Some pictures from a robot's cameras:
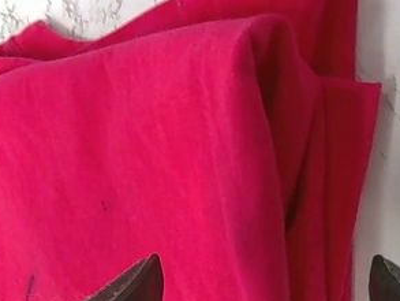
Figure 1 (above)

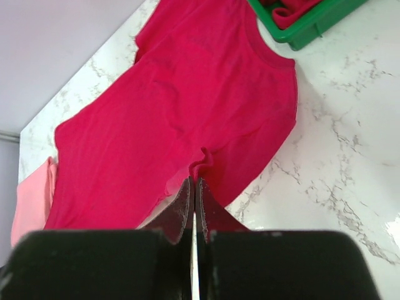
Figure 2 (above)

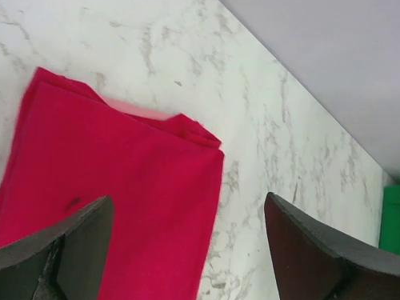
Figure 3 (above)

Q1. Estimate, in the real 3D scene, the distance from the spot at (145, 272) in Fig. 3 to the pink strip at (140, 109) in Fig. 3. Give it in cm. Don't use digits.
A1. twenty centimetres

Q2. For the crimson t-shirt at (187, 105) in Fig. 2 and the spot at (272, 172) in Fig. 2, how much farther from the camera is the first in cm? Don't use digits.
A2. eleven centimetres

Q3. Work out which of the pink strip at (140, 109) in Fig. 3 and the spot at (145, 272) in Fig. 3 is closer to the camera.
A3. the spot at (145, 272) in Fig. 3

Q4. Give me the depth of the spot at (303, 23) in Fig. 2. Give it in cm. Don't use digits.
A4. twenty-nine centimetres

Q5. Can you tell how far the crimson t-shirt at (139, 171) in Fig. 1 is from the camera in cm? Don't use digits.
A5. twenty-one centimetres

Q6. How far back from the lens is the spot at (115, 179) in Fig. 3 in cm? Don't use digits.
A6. thirty-two centimetres

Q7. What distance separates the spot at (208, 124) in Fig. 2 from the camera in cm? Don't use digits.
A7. forty centimetres

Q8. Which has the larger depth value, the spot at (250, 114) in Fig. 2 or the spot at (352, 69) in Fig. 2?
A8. the spot at (250, 114) in Fig. 2

